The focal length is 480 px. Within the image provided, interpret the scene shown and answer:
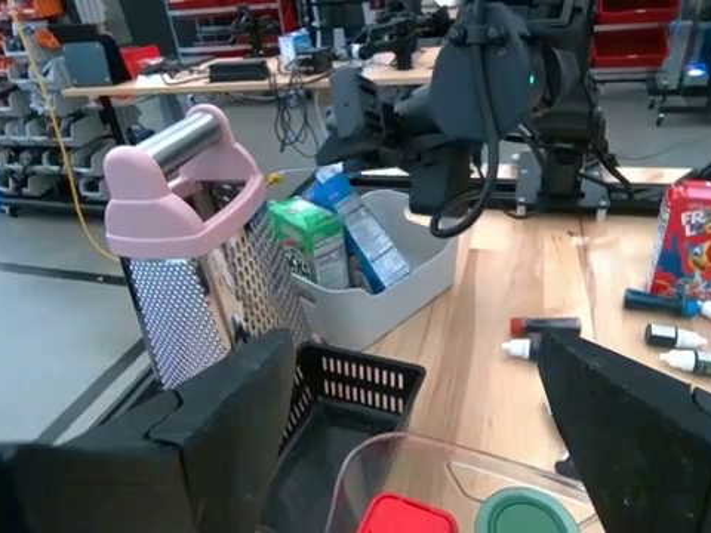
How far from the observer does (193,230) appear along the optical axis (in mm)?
301

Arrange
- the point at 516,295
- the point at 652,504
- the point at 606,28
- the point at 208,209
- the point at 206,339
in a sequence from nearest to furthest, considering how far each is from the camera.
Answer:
the point at 652,504
the point at 206,339
the point at 208,209
the point at 516,295
the point at 606,28

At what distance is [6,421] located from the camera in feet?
5.331

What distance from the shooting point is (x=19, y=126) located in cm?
270.0

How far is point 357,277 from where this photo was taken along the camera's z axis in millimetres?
502

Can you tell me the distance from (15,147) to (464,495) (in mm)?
3385

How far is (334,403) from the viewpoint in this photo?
419 mm

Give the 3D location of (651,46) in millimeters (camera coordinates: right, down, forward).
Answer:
(2392, -1781, 3756)

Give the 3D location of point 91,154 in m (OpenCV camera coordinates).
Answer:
(-1.479, -0.625, 2.741)

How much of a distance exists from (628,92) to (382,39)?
3.260 meters

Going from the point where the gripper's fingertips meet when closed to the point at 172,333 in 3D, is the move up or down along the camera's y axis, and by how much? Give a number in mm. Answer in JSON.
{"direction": "down", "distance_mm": 27}

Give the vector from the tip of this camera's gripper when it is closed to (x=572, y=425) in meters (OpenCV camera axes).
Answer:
(0.026, 0.010, -0.019)

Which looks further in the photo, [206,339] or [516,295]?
[516,295]

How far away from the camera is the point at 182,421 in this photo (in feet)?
0.216

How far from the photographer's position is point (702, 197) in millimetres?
420

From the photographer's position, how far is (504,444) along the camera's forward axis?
365 millimetres

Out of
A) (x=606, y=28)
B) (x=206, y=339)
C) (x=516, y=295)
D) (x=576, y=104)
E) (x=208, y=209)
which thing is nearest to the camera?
(x=206, y=339)

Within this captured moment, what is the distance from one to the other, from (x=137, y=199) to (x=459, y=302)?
0.348m

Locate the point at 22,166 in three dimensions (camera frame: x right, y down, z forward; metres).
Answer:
(-1.919, -0.577, 2.838)

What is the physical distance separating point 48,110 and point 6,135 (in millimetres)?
493

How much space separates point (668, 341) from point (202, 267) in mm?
407

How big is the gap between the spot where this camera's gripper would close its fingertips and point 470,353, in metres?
0.366

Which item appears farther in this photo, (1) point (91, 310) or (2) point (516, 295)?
(1) point (91, 310)

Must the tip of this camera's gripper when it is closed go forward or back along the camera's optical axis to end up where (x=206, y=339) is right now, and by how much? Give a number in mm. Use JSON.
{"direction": "forward", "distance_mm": 229}

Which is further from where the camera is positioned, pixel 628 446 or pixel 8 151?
pixel 8 151

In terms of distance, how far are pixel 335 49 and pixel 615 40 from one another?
290.5cm

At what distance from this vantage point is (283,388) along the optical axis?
0.318 feet
